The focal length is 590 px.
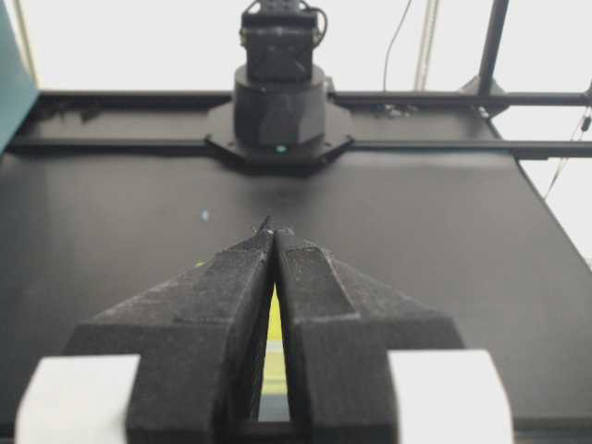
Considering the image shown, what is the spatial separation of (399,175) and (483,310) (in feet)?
0.90

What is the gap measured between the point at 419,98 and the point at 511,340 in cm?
57.8

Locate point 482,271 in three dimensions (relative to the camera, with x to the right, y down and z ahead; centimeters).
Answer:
(19.7, 5.3, 58.7)

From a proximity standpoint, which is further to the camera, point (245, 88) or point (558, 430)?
point (245, 88)

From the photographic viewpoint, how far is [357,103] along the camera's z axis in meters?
0.99

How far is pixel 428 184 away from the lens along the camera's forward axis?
0.75 metres

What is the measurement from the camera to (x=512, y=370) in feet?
1.55

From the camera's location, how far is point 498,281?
1.883ft

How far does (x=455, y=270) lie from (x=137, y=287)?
314 millimetres

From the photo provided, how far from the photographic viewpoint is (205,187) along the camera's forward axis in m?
0.73

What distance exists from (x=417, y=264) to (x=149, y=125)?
509 mm

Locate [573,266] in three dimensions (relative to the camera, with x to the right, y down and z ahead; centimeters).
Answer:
(29.3, 5.0, 59.8)

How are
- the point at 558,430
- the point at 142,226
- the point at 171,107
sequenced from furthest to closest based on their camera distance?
the point at 171,107, the point at 142,226, the point at 558,430

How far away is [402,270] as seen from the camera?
23.13 inches

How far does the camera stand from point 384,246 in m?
0.62

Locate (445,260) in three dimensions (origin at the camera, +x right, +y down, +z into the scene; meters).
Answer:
(0.164, 0.043, 0.604)

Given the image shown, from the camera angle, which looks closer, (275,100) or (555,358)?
(555,358)

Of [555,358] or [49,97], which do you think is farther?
[49,97]

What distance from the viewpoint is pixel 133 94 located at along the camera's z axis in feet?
3.24

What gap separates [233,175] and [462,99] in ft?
1.50

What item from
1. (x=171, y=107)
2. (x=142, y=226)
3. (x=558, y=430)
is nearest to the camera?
(x=558, y=430)

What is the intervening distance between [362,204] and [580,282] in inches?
9.75

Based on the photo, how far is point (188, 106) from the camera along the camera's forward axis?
98.9 cm
